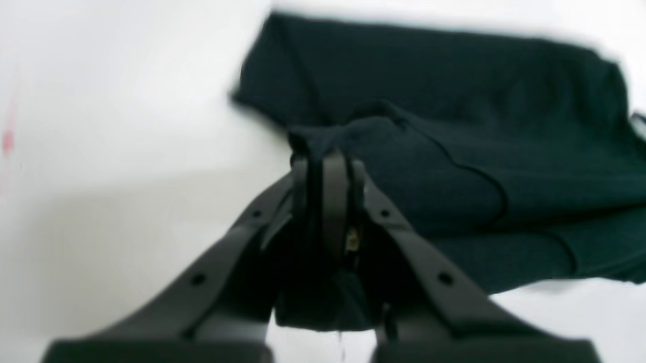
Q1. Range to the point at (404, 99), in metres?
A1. I'd estimate 0.249 metres.

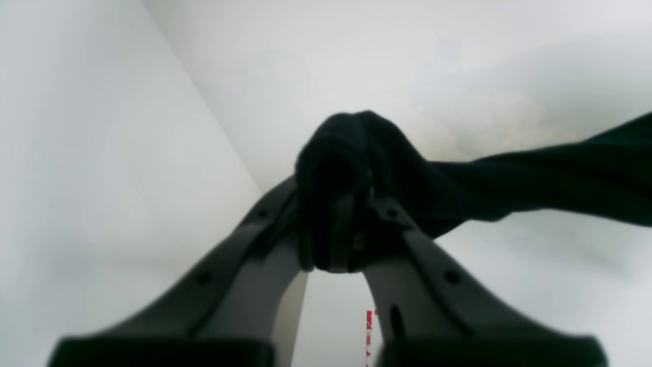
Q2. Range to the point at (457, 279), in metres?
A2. I'd estimate 0.063 metres.

